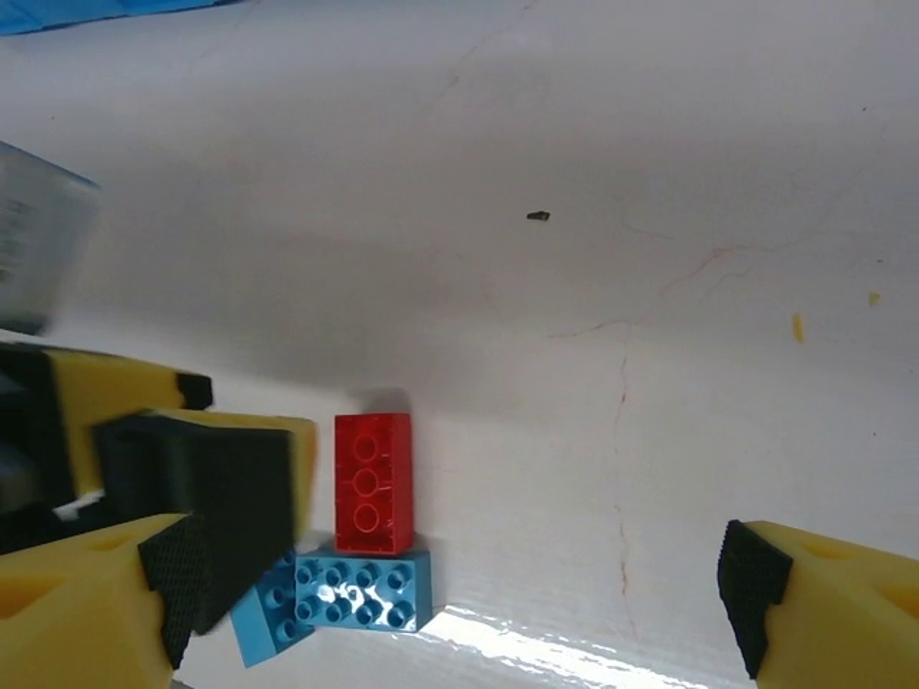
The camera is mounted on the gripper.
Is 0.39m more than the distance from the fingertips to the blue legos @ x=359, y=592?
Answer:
yes
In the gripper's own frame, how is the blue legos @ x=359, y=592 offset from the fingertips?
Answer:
left: 0.047m, down: 0.146m and forward: 0.110m
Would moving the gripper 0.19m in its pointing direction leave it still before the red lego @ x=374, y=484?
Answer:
no
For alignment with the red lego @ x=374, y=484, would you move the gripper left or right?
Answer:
left
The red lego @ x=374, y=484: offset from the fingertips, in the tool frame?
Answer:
left: 0.041m, down: 0.103m and forward: 0.135m
